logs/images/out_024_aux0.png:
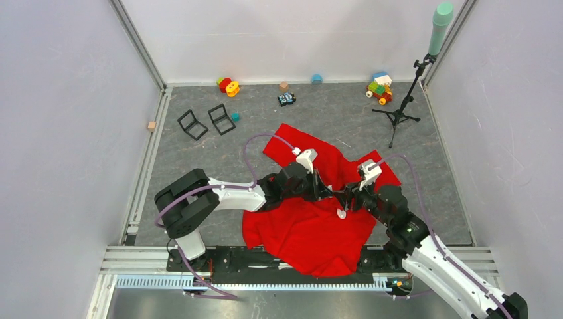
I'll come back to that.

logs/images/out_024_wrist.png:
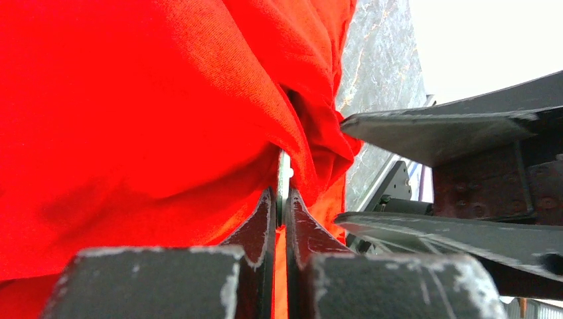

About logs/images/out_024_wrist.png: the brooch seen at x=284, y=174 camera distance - 13 cm
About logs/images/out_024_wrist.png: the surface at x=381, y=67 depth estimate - 39 cm
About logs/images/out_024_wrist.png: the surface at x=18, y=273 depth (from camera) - 12 cm
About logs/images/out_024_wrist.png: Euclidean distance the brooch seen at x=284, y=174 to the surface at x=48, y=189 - 11 cm
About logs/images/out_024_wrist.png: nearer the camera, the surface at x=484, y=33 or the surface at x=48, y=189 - the surface at x=48, y=189
